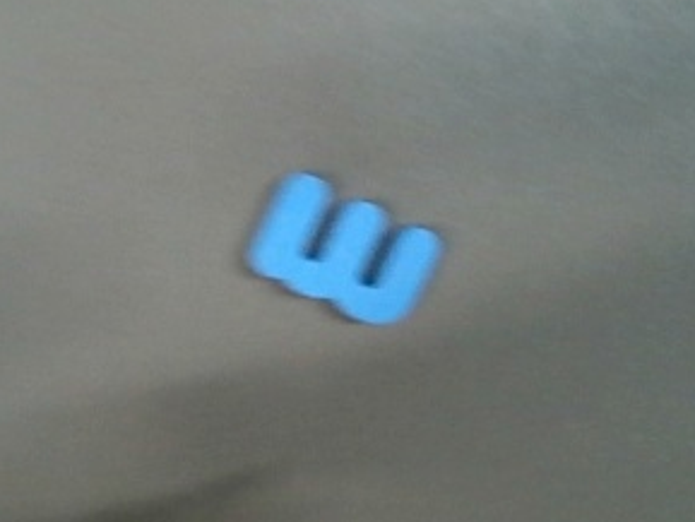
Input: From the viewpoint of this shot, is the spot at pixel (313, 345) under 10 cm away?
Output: No.
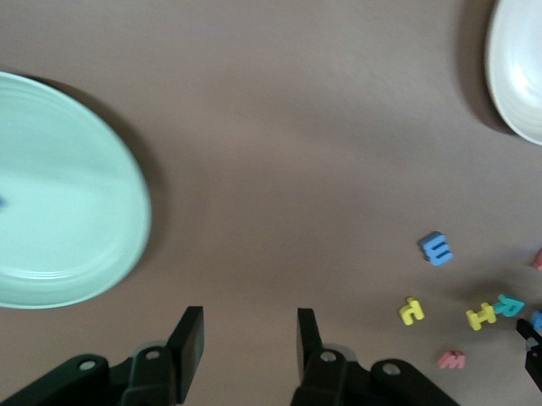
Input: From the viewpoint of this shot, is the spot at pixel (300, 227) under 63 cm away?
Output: Yes.
